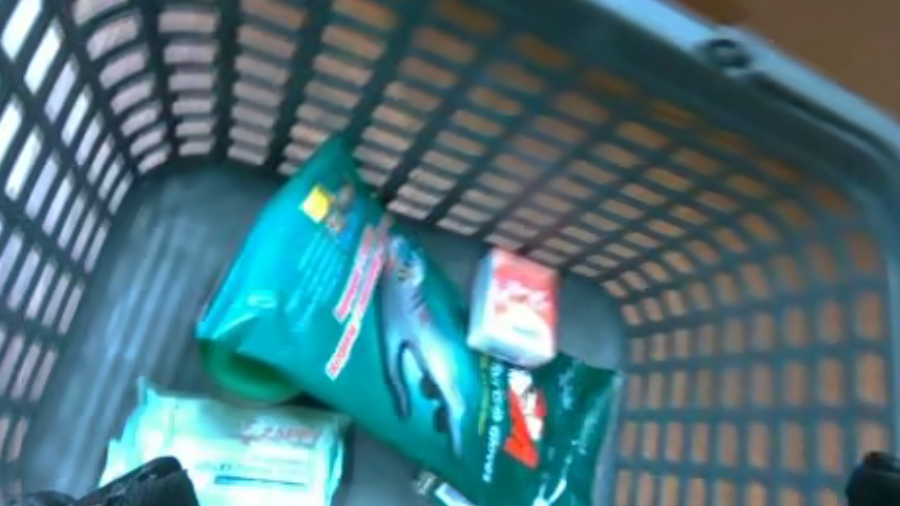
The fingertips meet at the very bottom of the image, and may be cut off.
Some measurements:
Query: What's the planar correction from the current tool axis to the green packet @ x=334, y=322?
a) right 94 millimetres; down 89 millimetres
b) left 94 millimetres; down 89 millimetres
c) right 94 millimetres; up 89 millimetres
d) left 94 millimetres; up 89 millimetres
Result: b
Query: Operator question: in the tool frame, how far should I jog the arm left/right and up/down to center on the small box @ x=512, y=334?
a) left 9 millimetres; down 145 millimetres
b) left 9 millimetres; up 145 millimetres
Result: a
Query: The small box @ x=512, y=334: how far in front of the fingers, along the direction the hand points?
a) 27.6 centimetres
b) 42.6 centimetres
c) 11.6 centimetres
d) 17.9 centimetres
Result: a
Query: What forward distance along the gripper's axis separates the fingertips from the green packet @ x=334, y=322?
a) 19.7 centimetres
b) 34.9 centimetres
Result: a
